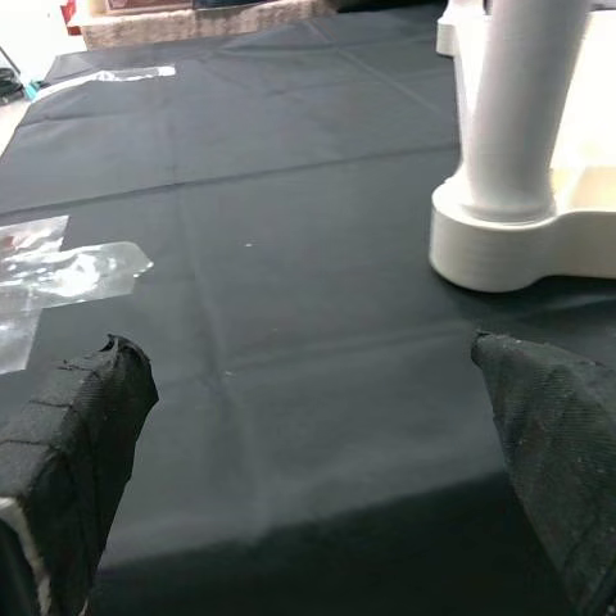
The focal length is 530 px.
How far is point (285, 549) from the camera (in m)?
0.157
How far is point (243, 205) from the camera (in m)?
0.337
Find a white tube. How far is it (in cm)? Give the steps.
Position in the image: (535, 35)
Edge pixels: (477, 99), (561, 114)
Apparent size = √((561 - 477)² + (114 - 99)²) = 85 px
Actual size ≈ 3.1 cm
Depth = focal length · actual size / apparent size = 530 · 3.1 / 85 = 19.3 cm
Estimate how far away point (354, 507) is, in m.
0.164
